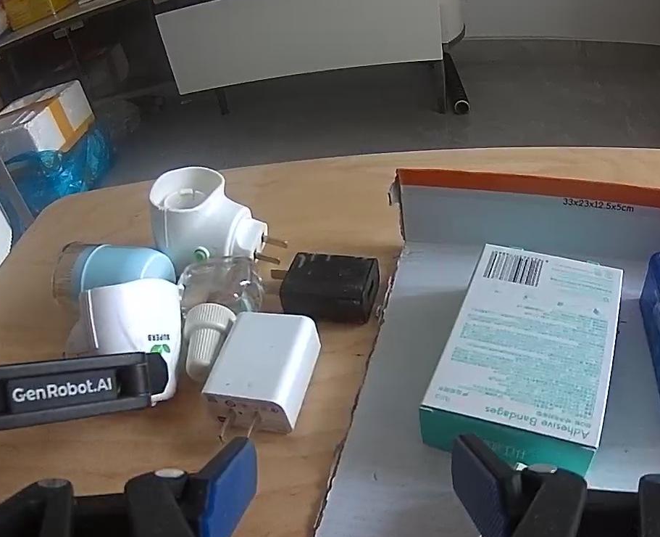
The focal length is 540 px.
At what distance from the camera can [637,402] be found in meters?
0.202

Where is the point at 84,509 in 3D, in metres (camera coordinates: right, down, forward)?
(-0.044, 0.042, 0.082)

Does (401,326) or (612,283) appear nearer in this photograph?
(612,283)

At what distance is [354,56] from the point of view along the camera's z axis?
107.1 cm

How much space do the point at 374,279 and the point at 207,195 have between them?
0.117m

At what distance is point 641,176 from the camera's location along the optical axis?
33.1 cm

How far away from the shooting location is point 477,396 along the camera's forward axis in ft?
0.618

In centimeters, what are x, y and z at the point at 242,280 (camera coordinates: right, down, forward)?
(-4.5, 0.6, 27.5)

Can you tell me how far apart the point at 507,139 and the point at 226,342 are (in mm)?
1031

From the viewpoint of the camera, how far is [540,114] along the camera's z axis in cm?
118.8

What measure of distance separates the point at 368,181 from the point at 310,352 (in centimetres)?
16.3

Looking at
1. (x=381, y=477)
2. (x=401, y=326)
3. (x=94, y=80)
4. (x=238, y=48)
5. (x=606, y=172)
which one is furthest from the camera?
(x=94, y=80)

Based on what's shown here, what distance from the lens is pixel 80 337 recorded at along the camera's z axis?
0.239 m

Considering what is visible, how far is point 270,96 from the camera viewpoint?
1.482 meters

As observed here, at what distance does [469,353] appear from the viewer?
0.204m

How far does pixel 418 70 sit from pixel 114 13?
872mm

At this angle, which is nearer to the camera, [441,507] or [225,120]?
[441,507]

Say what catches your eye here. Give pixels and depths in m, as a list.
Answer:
- box (581, 223): 0.260 m
- bandage carton (530, 346): 0.200 m
